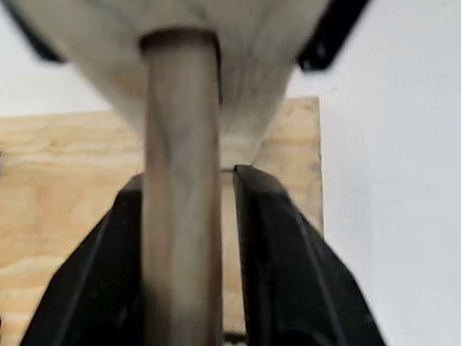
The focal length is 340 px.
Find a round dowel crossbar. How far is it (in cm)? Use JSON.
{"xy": [181, 103], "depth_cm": 5.8}
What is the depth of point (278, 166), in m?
0.169
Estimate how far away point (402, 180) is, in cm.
16.8
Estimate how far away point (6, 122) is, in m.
0.193
